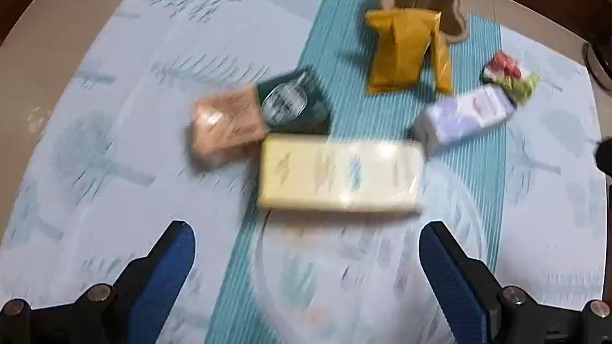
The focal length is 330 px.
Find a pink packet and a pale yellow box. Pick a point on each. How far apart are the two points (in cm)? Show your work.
Pink packet: at (228, 123), depth ≈ 25.3 cm
Pale yellow box: at (339, 173), depth ≈ 23.3 cm
Gap in the image plane ≈ 9.0 cm
Depth gap = 25.3 − 23.3 = 2.0 cm
Total distance = √(gap in the image plane² + depth gap²) = √(9.0² + 2.0²) = 9.2 cm
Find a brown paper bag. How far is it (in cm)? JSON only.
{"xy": [423, 0], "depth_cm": 33.8}
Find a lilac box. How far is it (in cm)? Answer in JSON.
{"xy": [464, 115], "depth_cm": 26.5}
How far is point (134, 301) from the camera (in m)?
0.070
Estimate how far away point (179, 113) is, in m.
0.293
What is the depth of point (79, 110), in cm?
28.9
